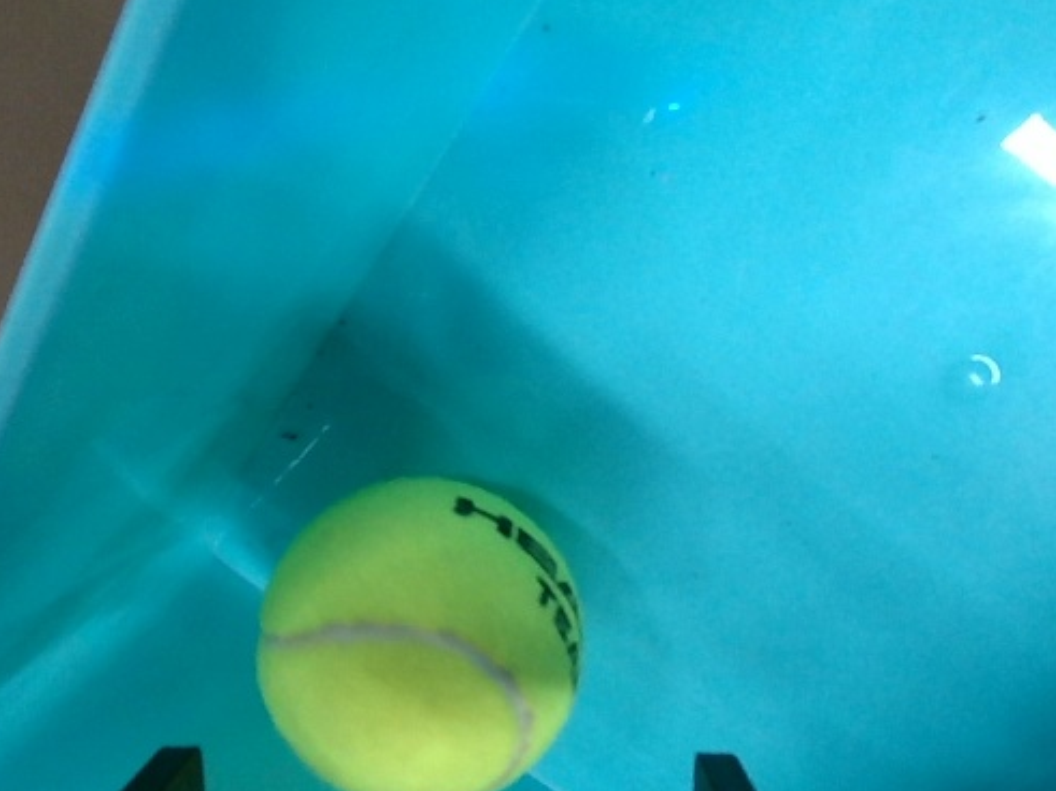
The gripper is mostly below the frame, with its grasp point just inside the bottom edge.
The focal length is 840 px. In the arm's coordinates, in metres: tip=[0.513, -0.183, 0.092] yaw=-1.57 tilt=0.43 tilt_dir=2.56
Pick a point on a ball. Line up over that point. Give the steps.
Ball: pixel (420, 639)
Where the gripper would land: (463, 749)
Error right in the picture ≈ -0.010 m
Error up in the picture ≈ 0.022 m
Picture right, in the arm's axes = (cos(yaw), sin(yaw)) = (cos(-1.57), sin(-1.57)) = (0.001, -1.000)
Picture up, in the arm's axes = (-sin(yaw), cos(yaw)) = (1.000, 0.001)
Move = error right * picture right + error up * picture up = -0.010 * (0.001, -1.000) + 0.022 * (1.000, 0.001) = (0.022, 0.010) m
Goal = tip + move = (0.513, -0.183) + (0.022, 0.010) = (0.535, -0.173) m
Length of the move = sqrt(0.022^2 + 0.010^2) = 0.024 m
Lined up before the move (within 0.02 m)? 0.024 >= 0.02, so no
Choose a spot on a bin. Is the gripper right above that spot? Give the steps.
Bin: pixel (140, 338)
Where the gripper would land: (463, 749)
Error right in the picture ≈ -0.032 m
Error up in the picture ≈ 0.094 m
Picture right, in the arm's axes = (cos(yaw), sin(yaw)) = (cos(-1.57), sin(-1.57)) = (0.001, -1.000)
Picture up, in the arm's axes = (-sin(yaw), cos(yaw)) = (1.000, 0.001)
Move = error right * picture right + error up * picture up = -0.032 * (0.001, -1.000) + 0.094 * (1.000, 0.001) = (0.094, 0.032) m
Goal = tip + move = (0.513, -0.183) + (0.094, 0.032) = (0.607, -0.151) m
Length of the move = sqrt(0.094^2 + 0.032^2) = 0.099 m
Lined up (within 0.02 m)? 0.099 >= 0.02, so no
